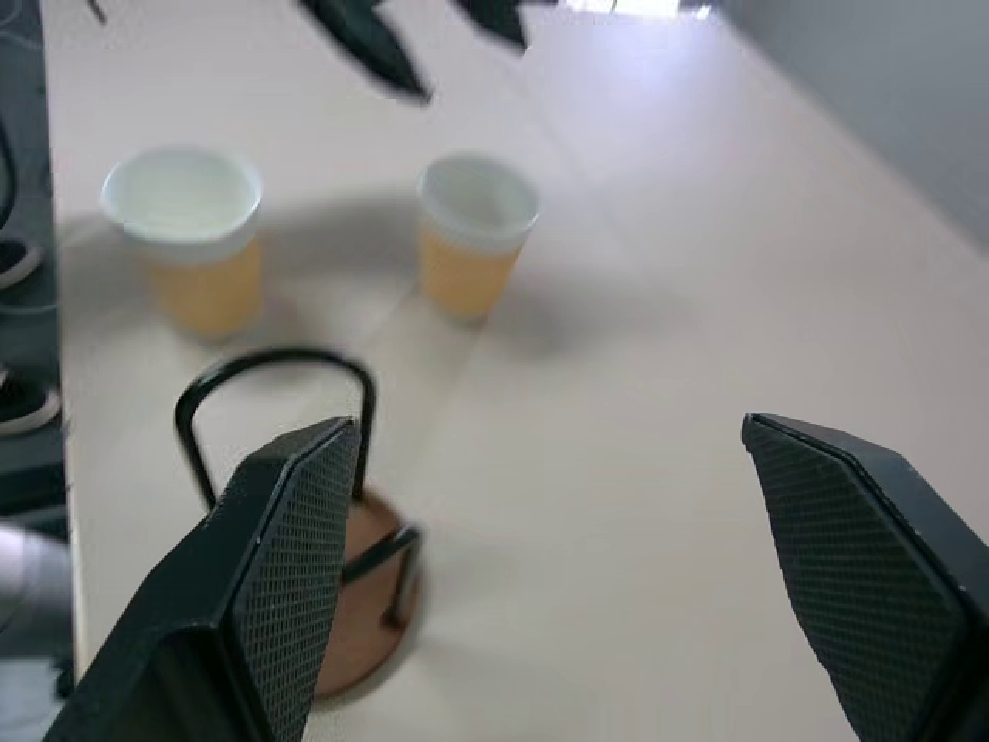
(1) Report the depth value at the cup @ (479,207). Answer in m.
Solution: 0.389 m
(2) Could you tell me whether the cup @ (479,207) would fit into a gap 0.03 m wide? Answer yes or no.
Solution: no
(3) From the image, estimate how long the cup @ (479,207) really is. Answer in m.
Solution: 0.095 m
